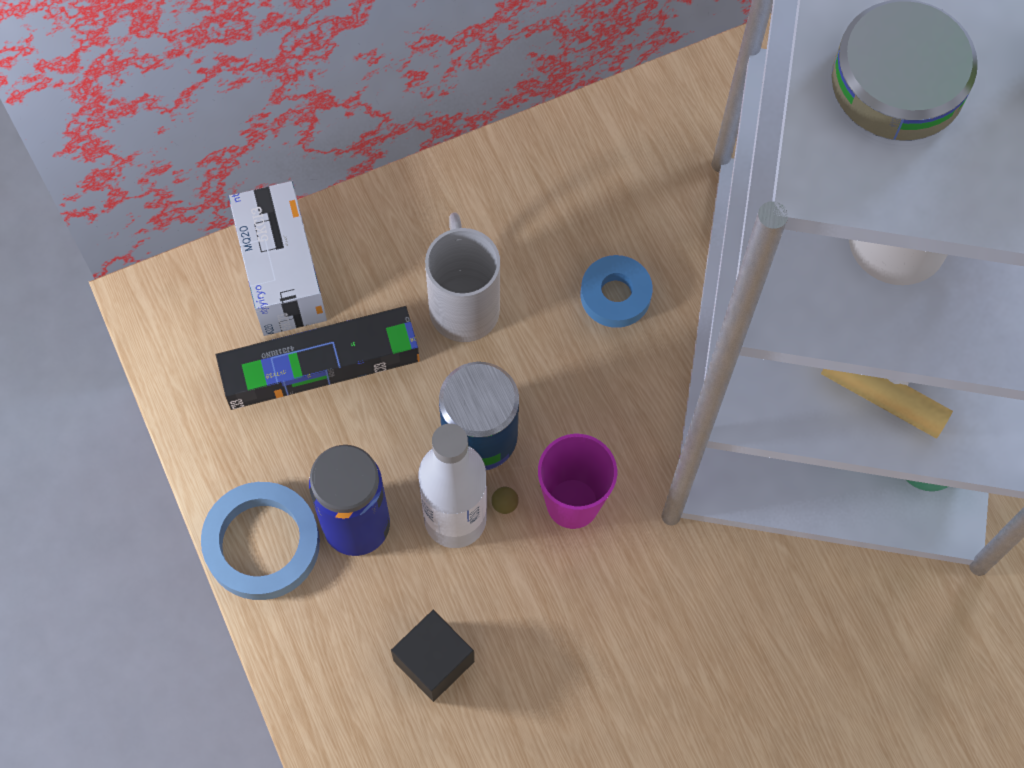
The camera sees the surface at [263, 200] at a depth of 1.72 m.
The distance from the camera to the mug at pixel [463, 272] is 1.75 m.
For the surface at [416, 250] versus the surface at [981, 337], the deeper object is the surface at [416, 250].
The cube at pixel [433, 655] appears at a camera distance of 1.57 m.
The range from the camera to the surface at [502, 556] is 1.66 m.
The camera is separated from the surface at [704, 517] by 1.67 m.
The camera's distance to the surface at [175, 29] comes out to 1.78 m.
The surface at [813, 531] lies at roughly 1.66 m from the camera.
